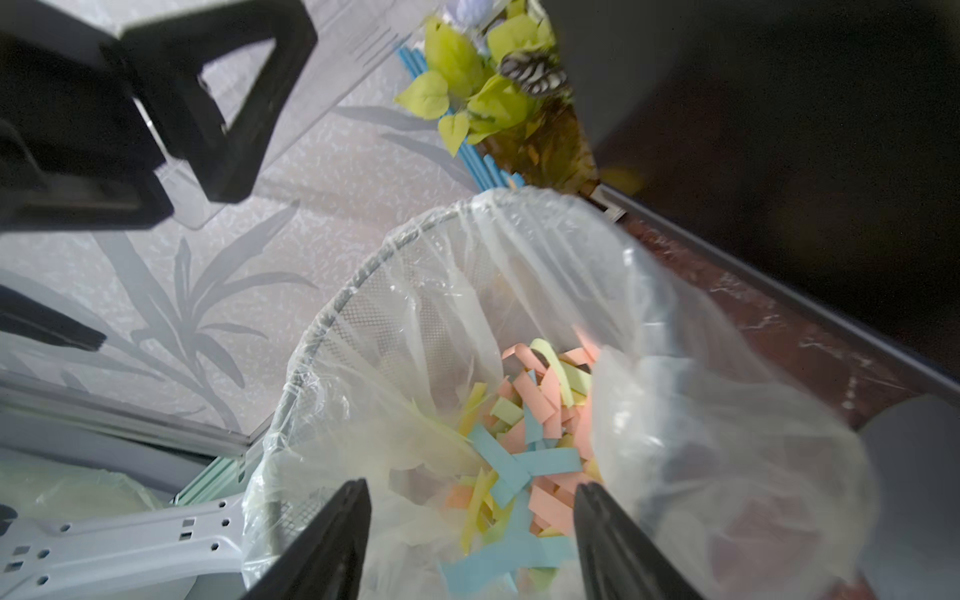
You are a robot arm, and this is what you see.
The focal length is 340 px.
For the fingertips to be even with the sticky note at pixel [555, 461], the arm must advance 148 mm.
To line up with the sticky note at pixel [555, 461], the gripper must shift right.
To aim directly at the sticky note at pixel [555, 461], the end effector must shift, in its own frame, down.
